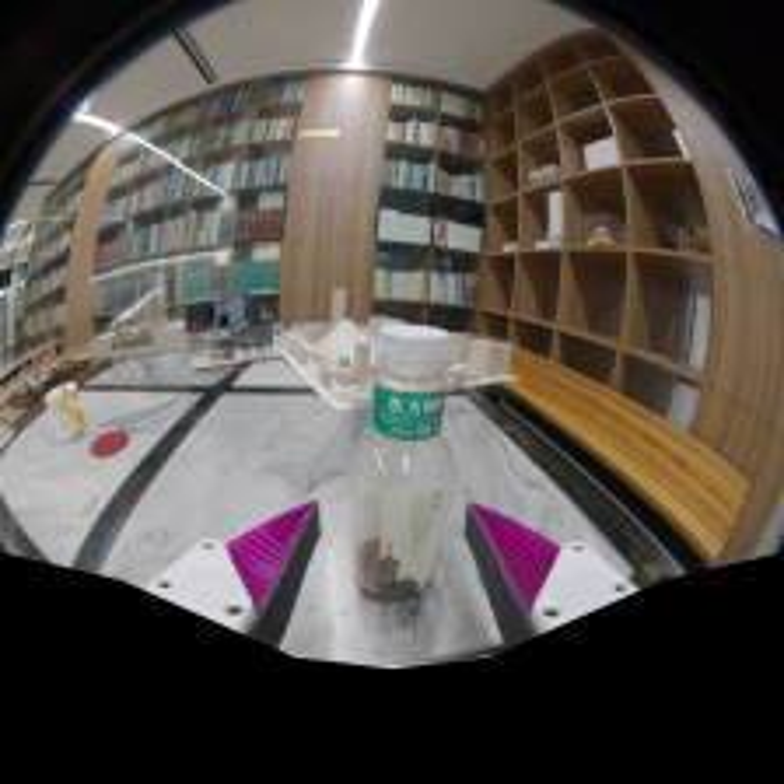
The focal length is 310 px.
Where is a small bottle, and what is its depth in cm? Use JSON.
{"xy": [404, 477], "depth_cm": 16.3}
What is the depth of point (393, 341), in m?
0.153
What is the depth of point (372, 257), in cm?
227.2
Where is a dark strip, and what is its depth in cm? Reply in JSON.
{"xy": [176, 435], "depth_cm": 40.6}
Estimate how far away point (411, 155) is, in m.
2.194
